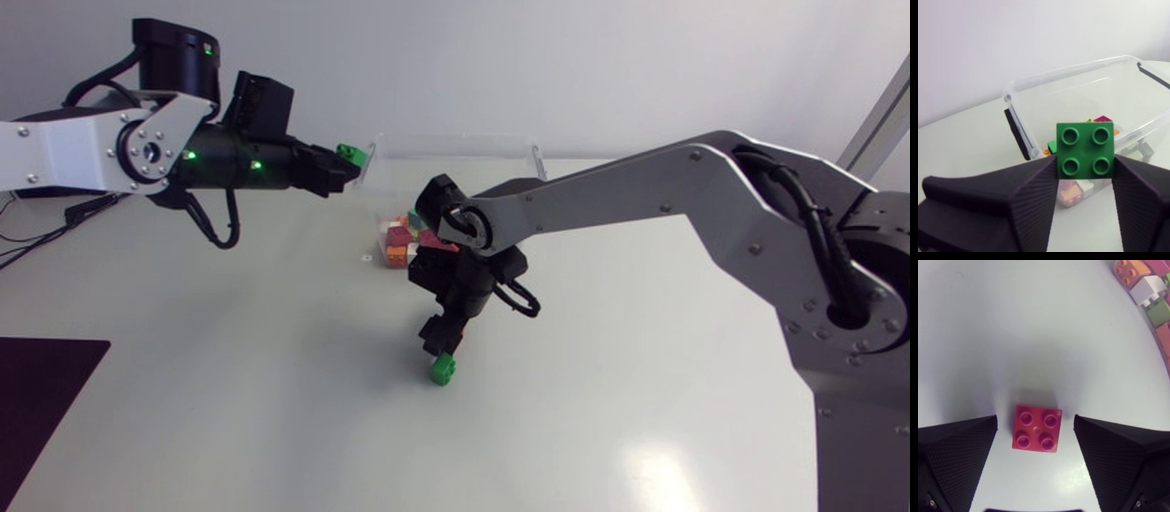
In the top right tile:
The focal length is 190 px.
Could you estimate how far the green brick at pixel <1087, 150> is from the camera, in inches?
Its depth is about 3.8in.
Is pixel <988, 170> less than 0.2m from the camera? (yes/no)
no
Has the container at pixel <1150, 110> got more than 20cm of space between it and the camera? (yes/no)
yes
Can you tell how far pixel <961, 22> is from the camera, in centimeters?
40.8cm.
